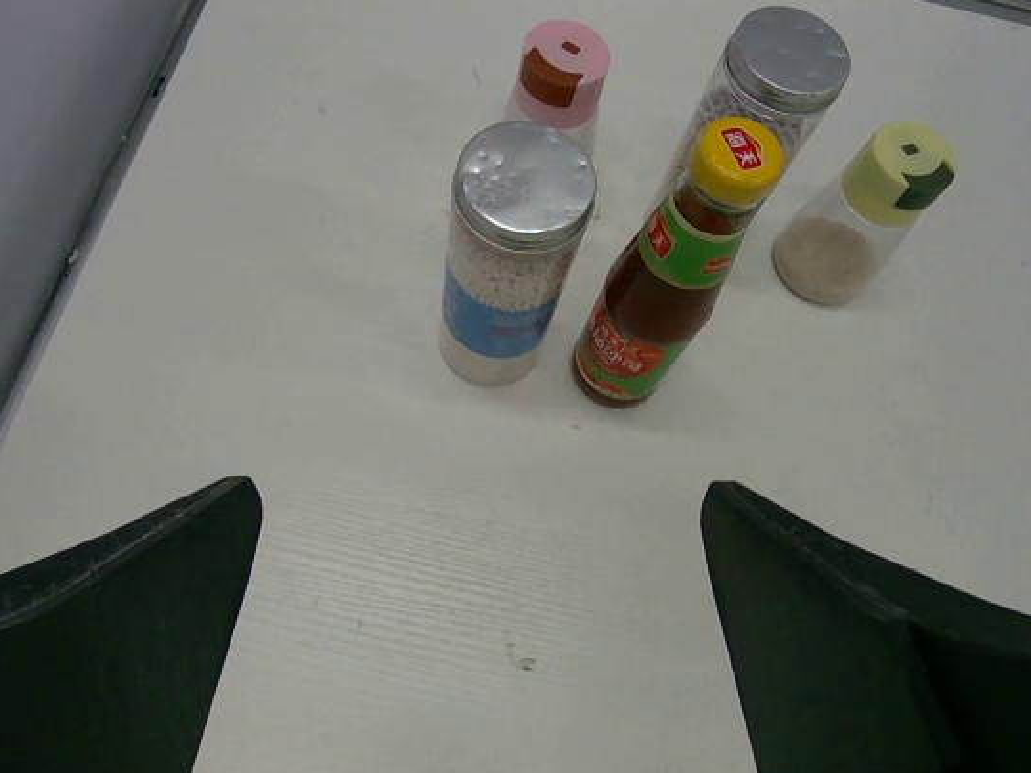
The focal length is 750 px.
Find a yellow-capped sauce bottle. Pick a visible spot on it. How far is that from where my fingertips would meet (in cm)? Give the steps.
Where the fingertips would meet: pixel (479, 495), depth ≈ 14.9 cm
Yellow-capped sauce bottle: pixel (662, 286), depth ≈ 31.2 cm
Forward = object depth - fingertip depth = 31.2 - 14.9 = 16.3 cm
Right of the fingertips ≈ 7.1 cm
Down from the fingertips ≈ -6.9 cm
Distance = sqrt(forward^2 + right^2 + down^2) = sqrt(16.3^2 + 7.1^2 + (-6.9)^2) = 19.1 cm
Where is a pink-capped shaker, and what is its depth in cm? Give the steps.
Location: (565, 60)
Edges: (520, 72), (600, 93)
Apparent size = sqrt((600 - 520)^2 + (93 - 72)^2) = 83 px
Real size ≈ 4.2 cm
Distance = focal length * real size / apparent size = 750 * 4.2 / 83 = 38.0 cm
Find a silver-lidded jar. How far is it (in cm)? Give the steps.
Location: (523, 180)
Edges: (448, 236), (566, 270)
Apparent size = sqrt((566 - 448)^2 + (270 - 236)^2) = 123 px
Real size ≈ 5.2 cm
Distance = focal length * real size / apparent size = 750 * 5.2 / 123 = 31.7 cm
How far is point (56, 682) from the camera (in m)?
0.08
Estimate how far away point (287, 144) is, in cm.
46.6
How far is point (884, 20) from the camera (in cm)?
57.2
